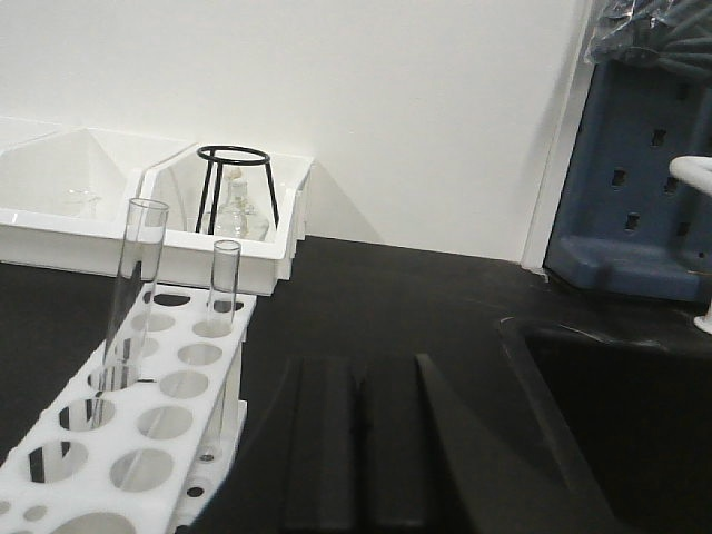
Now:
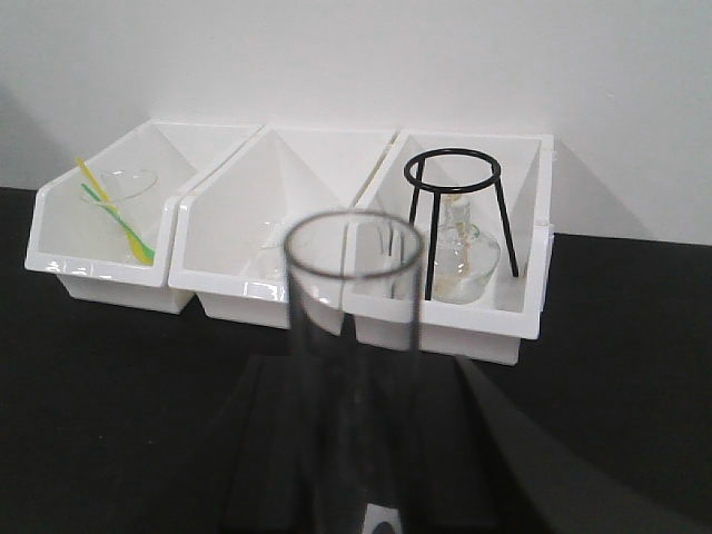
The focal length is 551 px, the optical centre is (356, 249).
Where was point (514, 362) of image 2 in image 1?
[270, 292]
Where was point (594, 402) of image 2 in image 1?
[322, 315]
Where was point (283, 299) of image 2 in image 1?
[79, 232]
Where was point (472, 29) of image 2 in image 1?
[257, 70]
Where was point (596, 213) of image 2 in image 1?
[344, 221]
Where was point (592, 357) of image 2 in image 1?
[326, 295]
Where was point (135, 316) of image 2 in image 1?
out of view
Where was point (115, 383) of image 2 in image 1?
out of view
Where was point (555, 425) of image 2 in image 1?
[292, 325]
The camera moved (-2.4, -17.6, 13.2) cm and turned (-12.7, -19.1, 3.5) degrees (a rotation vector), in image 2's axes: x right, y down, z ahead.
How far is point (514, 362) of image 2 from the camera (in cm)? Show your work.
Match in image 1: (270, 292)
Lens distortion: small
With the camera's turn undone = (270, 292) rotated by (12.7, 19.1, -3.5) degrees = (455, 168)
Parallax in y = 168 - 362 = -194 px
Pixels from centre = 168 - 249 = -81 px
Depth = (focal length · move down - pixels from centre · move ahead) / parallax = (551 · (-17.6) - (-81) · 13.2) / (-194) = (-9697.6 - (-1069.2)) / (-194) = -8628.4 / (-194) = 44.5 cm
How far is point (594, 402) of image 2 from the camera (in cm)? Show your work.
Match in image 1: (322, 315)
Lens distortion: small
With the camera's turn undone = (322, 315) rotated by (12.7, 19.1, -3.5) degrees = (511, 188)
Parallax in y = 188 - 402 = -214 px
Pixels from centre = 188 - 249 = -61 px
Depth = (focal length · move down - pixels from centre · move ahead) / parallax = (551 · (-17.6) - (-61) · 13.2) / (-214) = (-9697.6 - (-805.2)) / (-214) = -8892.4 / (-214) = 41.6 cm
